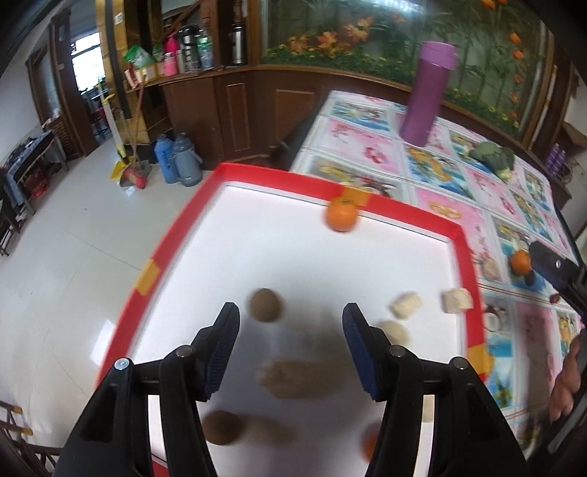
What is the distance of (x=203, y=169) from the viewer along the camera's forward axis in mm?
1540

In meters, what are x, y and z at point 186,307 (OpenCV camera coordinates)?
(-0.077, 0.044, 0.151)

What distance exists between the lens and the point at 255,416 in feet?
0.368

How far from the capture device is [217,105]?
3.643 feet

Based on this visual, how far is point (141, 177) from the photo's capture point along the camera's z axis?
1.442 meters

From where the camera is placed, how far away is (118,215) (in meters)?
1.300

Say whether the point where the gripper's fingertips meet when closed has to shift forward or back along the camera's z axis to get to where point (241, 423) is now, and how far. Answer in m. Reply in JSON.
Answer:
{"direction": "back", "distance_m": 0.023}

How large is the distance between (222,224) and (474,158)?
0.559m

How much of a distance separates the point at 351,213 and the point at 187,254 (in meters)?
0.144

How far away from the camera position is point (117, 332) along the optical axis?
0.109 m

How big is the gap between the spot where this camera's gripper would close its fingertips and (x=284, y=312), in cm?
2.8

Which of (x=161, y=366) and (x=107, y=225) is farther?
(x=107, y=225)

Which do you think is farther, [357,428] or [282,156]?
[282,156]

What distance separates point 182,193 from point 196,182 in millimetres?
125

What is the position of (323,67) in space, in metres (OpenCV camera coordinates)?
(0.181, -1.008, 0.954)

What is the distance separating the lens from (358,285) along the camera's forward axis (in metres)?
0.173

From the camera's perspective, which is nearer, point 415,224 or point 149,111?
point 415,224

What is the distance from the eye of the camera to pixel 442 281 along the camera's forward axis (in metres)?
0.181

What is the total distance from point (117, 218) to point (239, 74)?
1.283 metres

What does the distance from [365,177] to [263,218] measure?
0.515 feet

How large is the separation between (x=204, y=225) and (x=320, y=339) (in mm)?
139

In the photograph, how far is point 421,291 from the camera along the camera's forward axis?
17.4cm

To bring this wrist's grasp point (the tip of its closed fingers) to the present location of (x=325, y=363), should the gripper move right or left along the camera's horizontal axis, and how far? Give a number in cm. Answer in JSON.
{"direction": "right", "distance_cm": 2.3}

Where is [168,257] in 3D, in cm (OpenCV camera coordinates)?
(-9.7, 0.7, 16.0)

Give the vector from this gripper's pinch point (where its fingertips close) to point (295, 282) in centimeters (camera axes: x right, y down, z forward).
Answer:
(0.3, -0.9, 4.1)

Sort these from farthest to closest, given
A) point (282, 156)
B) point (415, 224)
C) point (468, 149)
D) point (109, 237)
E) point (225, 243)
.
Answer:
point (109, 237), point (468, 149), point (282, 156), point (415, 224), point (225, 243)

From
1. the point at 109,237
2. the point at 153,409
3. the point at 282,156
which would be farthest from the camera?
the point at 109,237
